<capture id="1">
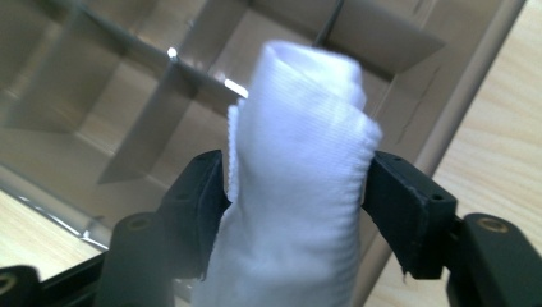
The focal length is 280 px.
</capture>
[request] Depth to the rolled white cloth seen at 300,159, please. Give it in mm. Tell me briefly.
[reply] I'd say 77 mm.
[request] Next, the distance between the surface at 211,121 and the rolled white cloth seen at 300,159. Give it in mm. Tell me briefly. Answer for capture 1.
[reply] Approximately 123 mm.
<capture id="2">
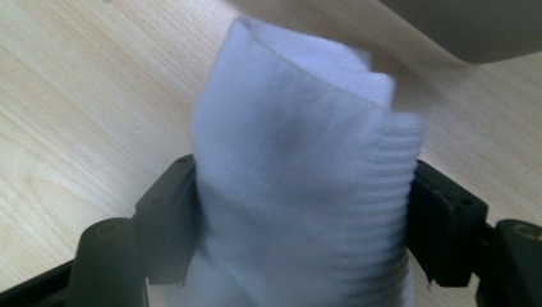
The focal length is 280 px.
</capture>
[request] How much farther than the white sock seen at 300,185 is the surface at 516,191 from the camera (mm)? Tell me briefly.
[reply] It's 27 mm farther away.
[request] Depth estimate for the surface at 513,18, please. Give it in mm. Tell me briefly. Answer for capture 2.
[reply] Roughly 66 mm.
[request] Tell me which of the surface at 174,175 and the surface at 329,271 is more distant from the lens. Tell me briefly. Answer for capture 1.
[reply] the surface at 174,175
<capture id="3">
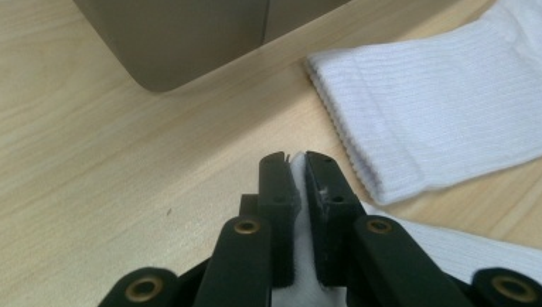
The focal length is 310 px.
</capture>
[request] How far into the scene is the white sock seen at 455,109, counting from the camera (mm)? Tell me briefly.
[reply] Around 143 mm.
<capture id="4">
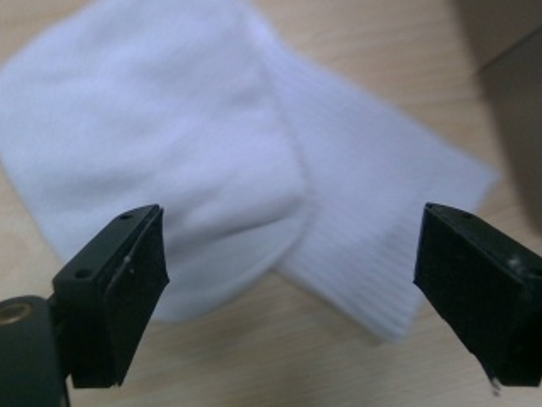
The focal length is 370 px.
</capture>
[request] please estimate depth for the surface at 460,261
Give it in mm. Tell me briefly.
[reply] Roughly 82 mm from the viewpoint.
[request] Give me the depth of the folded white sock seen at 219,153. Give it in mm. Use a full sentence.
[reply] The camera is 128 mm from the folded white sock seen at 219,153.
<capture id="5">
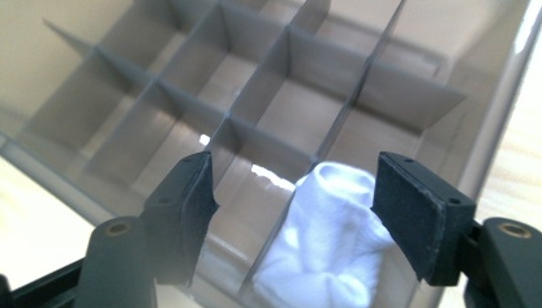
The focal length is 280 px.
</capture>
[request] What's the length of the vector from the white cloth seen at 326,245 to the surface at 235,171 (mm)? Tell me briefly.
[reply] approx 97 mm
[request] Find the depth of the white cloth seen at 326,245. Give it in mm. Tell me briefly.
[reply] The white cloth seen at 326,245 sits about 134 mm away.
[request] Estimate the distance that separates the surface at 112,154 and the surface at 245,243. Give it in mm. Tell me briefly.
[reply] roughly 107 mm
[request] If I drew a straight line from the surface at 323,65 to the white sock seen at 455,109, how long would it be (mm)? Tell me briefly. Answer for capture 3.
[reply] It comes to 65 mm.
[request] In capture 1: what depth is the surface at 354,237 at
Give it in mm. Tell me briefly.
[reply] Depth: 85 mm.
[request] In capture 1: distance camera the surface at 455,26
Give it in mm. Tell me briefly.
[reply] That's 139 mm.
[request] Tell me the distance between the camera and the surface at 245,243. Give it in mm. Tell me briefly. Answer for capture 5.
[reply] 193 mm.
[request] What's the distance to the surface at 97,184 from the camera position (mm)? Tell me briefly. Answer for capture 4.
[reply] 123 mm.
